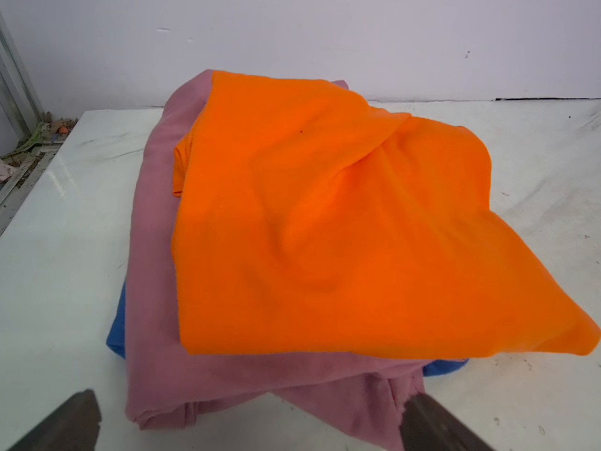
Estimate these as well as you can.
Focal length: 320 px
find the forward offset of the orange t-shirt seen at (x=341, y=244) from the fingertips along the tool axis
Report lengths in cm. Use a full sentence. The forward distance from the fingertips along the tool axis to the orange t-shirt seen at (x=341, y=244) is 5.9 cm.
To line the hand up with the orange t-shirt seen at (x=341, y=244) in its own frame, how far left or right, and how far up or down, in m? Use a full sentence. In the gripper frame, pointing the fingers straight at the orange t-shirt seen at (x=341, y=244) calls for a shift of 0.038 m to the right and 0.021 m up.
